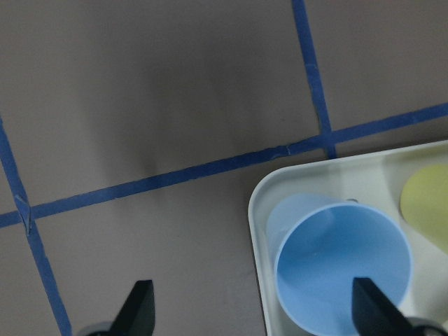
Which vertical edge of the frame is the closest one to the IKEA cup at pixel (x=341, y=271), right or left?
Answer: right
If the image were flipped top to bottom before planning, on which side, left or right, would the IKEA cup at pixel (x=341, y=271) appear?
Answer: right
